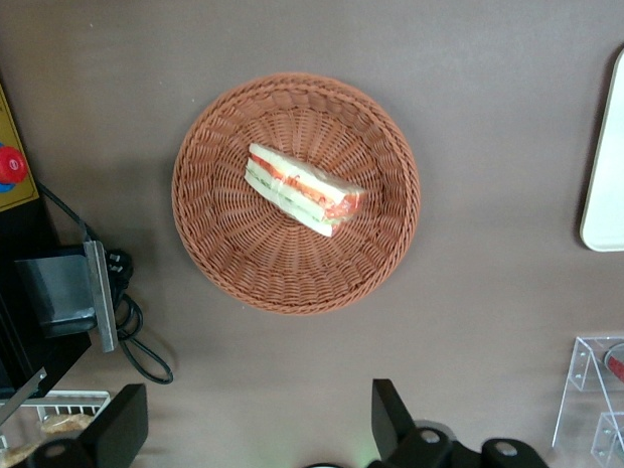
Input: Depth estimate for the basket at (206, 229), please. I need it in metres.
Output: About 0.499m.
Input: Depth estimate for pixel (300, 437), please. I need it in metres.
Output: About 0.644m.
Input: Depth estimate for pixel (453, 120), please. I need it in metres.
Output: About 0.482m.
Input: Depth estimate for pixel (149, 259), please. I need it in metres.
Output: About 0.547m.
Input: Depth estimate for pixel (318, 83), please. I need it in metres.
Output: About 0.425m.
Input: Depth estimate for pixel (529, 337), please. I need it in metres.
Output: About 0.577m.
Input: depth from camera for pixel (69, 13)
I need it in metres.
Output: About 0.454m.
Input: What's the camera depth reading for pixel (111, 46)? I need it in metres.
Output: About 0.464m.
